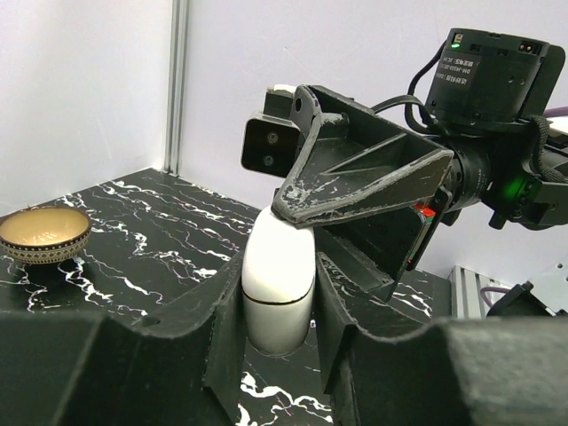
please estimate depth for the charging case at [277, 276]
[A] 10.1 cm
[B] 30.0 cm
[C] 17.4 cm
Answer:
A
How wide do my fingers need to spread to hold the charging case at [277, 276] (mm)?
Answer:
22 mm
